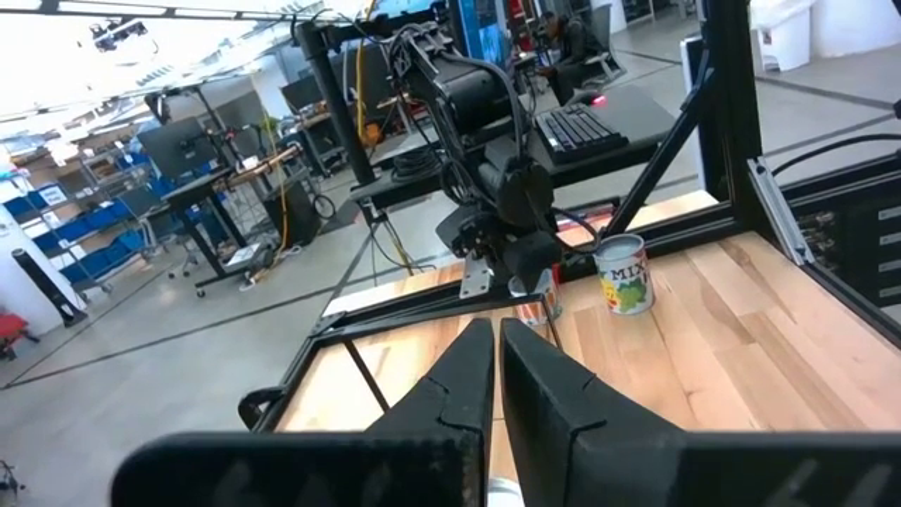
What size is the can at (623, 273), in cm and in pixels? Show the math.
Actual size ≈ 10.6 cm
Edge pixels: (616, 235), (632, 314)
Size in the image = √((632 − 616)² + (314 − 235)²) = 81 px
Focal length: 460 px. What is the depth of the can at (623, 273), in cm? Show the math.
Distance from the camera = focal length × actual size ÷ size in the image = 460 × 10.6 ÷ 81 = 60.2 cm
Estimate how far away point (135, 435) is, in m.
2.594
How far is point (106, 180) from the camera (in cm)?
499.8
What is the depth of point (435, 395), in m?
0.068
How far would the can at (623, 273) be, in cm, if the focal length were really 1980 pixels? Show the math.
Distance from the camera = focal length × actual size ÷ size in the image = 1980 × 10.6 ÷ 81 = 259.1 cm
